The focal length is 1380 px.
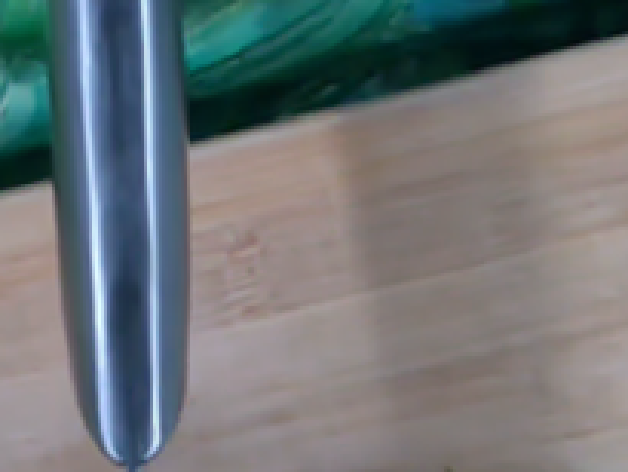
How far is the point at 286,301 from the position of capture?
290mm

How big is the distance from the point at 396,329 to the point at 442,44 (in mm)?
61

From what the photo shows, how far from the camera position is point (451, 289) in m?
0.294

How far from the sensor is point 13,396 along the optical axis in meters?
0.283

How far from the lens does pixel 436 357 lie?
29.3 cm

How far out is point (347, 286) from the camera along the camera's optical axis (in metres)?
0.291

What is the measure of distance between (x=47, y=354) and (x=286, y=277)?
0.172ft

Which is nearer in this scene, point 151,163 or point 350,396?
point 151,163

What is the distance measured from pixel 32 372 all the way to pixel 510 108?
0.374 ft

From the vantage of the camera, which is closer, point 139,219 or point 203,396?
point 139,219

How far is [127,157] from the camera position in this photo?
0.537 ft

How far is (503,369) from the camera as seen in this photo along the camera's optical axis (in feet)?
0.967

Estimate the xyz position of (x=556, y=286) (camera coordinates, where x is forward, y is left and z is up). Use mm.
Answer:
(296, -50, -11)

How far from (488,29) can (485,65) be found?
10 mm

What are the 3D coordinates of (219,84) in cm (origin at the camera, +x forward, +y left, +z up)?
(28.9, 2.0, 3.2)

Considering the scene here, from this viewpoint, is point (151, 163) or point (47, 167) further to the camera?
point (47, 167)

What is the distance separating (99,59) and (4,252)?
0.130 meters

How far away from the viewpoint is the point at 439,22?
0.958 ft

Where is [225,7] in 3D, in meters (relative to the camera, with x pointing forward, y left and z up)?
(0.286, 0.018, 0.047)

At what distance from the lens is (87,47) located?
0.162m

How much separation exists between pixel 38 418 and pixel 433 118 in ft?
0.340
